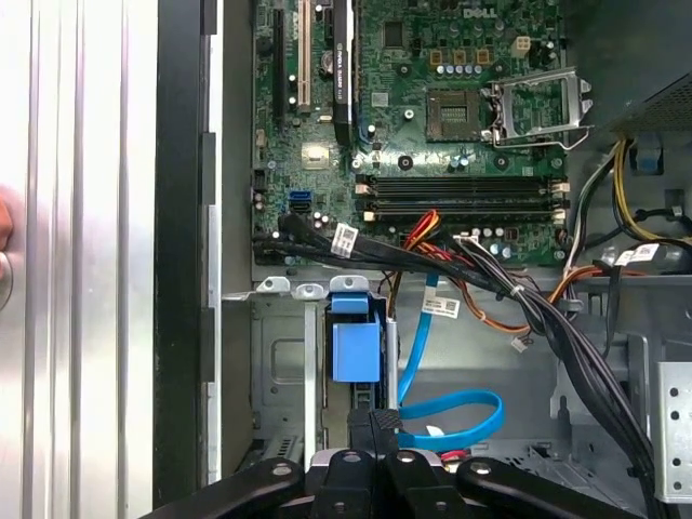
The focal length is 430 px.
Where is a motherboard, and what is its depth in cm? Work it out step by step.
Location: (378, 114)
Opposite edges: (254, 132), (545, 132)
Span in the image = 545 - 254 = 291 px
Real span ~ 22.2 cm
Distance from the camera = focal length * real span / span in the image = 430 * 22.2 / 291 = 32.8 cm
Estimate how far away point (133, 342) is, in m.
0.358
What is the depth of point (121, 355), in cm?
35.7
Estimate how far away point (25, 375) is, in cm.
35.8
